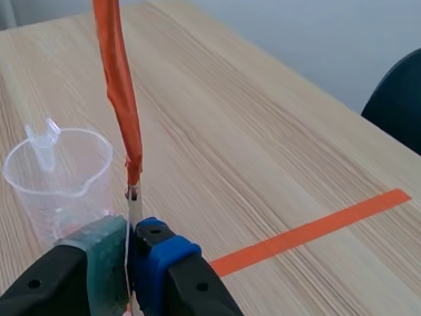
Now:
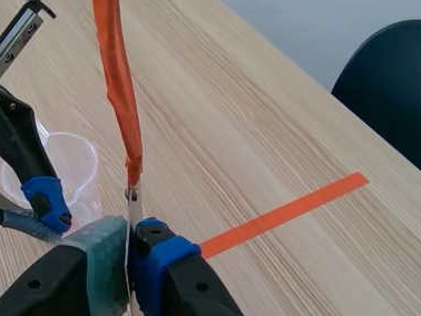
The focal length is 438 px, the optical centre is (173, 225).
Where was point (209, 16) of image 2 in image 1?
[231, 47]
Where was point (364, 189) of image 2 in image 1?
[407, 206]
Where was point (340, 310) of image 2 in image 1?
out of view
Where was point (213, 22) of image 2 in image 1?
[234, 53]
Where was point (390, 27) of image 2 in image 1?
[420, 50]
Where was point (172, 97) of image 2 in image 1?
[192, 116]
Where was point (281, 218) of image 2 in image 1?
[315, 233]
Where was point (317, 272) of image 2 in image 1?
[361, 290]
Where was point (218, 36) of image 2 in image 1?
[240, 64]
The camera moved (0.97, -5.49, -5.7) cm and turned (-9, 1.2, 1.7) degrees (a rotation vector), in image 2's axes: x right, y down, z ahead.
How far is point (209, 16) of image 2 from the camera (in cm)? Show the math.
In image 1: (231, 47)
Lens distortion: small
With the camera's turn undone = (231, 47) rotated by (9, -1.2, -1.7) degrees = (219, -40)
Parallax in y = -40 - 16 = -56 px
Pixels from centre = -40 - 225 = -265 px
Depth = (focal length · move down - pixels from centre · move ahead) / parallax = (438 · (-5.49) - (-265) · (-5.7)) / (-56) = (-2404.62 - 1510.5) / (-56) = -3915.12 / (-56) = 69.9 cm
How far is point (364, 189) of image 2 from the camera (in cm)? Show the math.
In image 1: (407, 206)
Lens distortion: small
With the camera's turn undone = (407, 206) rotated by (9, -1.2, -1.7) degrees = (398, 130)
Parallax in y = 130 - 189 = -59 px
Pixels from centre = 130 - 225 = -95 px
Depth = (focal length · move down - pixels from centre · move ahead) / parallax = (438 · (-5.49) - (-95) · (-5.7)) / (-59) = (-2404.62 - 541.5) / (-59) = -2946.12 / (-59) = 49.9 cm
